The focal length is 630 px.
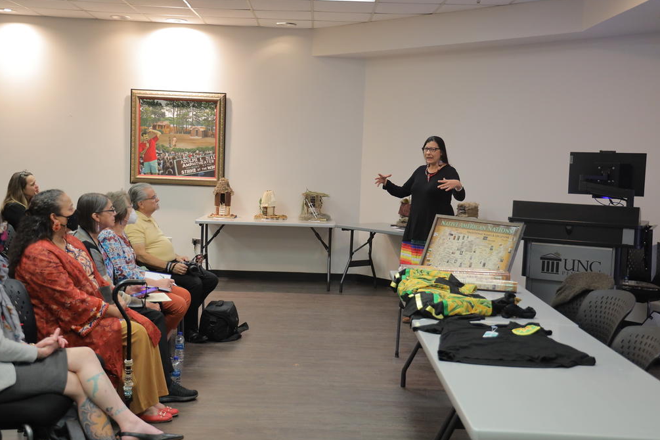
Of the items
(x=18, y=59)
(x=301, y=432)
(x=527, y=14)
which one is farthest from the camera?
(x=18, y=59)

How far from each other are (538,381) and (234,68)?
650 cm

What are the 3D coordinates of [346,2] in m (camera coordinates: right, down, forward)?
(0.17, -2.25, 6.51)

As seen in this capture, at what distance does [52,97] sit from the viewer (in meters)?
7.74

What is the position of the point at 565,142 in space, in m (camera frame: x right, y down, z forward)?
(2.55, -0.83, 6.77)

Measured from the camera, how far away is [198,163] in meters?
7.88

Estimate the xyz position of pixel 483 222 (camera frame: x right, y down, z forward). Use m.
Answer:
(0.99, 0.01, 4.04)

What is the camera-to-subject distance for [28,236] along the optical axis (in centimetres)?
313

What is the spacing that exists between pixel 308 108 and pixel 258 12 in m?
1.36

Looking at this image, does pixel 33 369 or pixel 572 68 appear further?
pixel 572 68

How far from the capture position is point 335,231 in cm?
801

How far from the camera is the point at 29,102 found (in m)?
7.73

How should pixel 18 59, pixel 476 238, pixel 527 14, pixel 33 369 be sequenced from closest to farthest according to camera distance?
pixel 33 369 < pixel 476 238 < pixel 527 14 < pixel 18 59

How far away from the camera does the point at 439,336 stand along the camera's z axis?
8.59 feet

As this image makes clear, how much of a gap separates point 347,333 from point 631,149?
356 centimetres

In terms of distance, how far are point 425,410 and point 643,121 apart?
4312mm

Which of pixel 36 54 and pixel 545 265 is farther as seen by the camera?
pixel 36 54

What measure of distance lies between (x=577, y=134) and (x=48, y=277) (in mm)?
5562

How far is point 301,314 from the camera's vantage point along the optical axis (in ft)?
20.1

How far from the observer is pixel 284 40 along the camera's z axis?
7785mm

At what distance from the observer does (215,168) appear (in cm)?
785

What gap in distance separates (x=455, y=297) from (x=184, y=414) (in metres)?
1.71

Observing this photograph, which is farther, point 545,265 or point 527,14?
point 527,14
